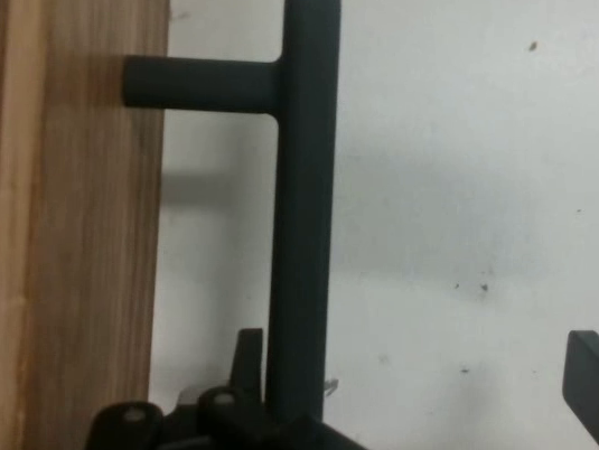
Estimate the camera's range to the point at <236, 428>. 0.120 m.
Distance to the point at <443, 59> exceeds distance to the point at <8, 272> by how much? 0.130 m.
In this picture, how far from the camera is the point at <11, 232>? 0.117 m.
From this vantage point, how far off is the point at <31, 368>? 0.123 m.
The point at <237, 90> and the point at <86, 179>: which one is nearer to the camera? The point at <86, 179>.
